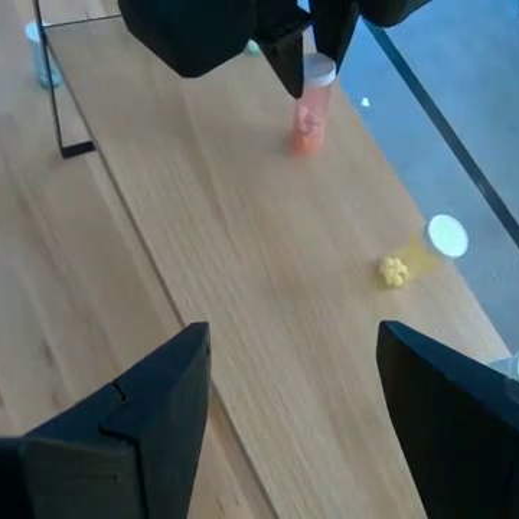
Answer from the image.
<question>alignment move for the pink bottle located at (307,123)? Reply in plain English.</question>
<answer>The end effector points straight at the pink bottle located at (307,123) after shifting 0.9 in right and 1.2 in up.</answer>
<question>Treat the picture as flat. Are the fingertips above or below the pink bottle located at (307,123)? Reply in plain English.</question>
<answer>The fingertips appear below the pink bottle located at (307,123) in the picture.</answer>
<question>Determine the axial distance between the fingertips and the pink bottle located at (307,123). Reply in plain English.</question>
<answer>The fingertips would draw level with the pink bottle located at (307,123) after a forward move of 9.3 in.</answer>
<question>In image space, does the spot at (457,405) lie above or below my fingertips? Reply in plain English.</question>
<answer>The spot at (457,405) appears below the fingertips in the shot.</answer>
